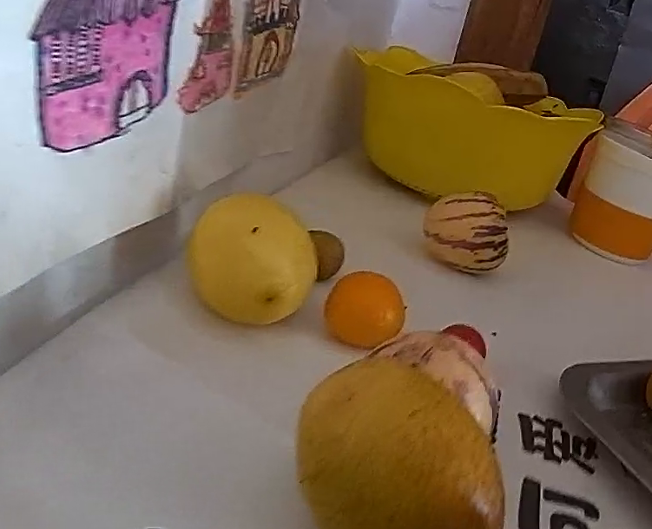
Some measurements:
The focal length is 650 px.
(1) What is the distance between the camera and the striped melon at pixel x=465, y=370?
A. 8.1 inches
B. 3.7 inches
C. 1.7 inches
Solution: A
(2) What's the depth to the orange-white cup at pixel x=626, y=201?
A. 27.6 inches
B. 40.9 inches
C. 18.6 inches
D. 60.7 inches
Solution: C
(3) What's the distance from my viewpoint to the yellow bowl at pixel x=465, y=136?
A. 17.7 inches
B. 28.3 inches
Solution: A
(4) Find the real distance, not the image one, between the orange-white cup at pixel x=626, y=201 and the yellow bowl at pixel x=465, y=136.
A. 5.7 inches
B. 3.0 inches
C. 11.0 inches
D. 21.0 inches
Solution: A
(5) From the camera, how far is the large brown-yellow pear at pixel x=400, y=474?
A. 23.0 inches
B. 11.6 inches
C. 5.9 inches
D. 3.0 inches
Solution: C
(6) I'd like to know the distance between the large brown-yellow pear at pixel x=400, y=474 and the yellow lemon at pixel x=253, y=257.
A. 5.2 inches
B. 1.6 inches
C. 2.9 inches
D. 9.4 inches
Solution: A
(7) Check which of the point at x=622, y=137 and the yellow lemon at pixel x=253, y=257 is farther from the camera.
A. the yellow lemon at pixel x=253, y=257
B. the point at x=622, y=137
Solution: B
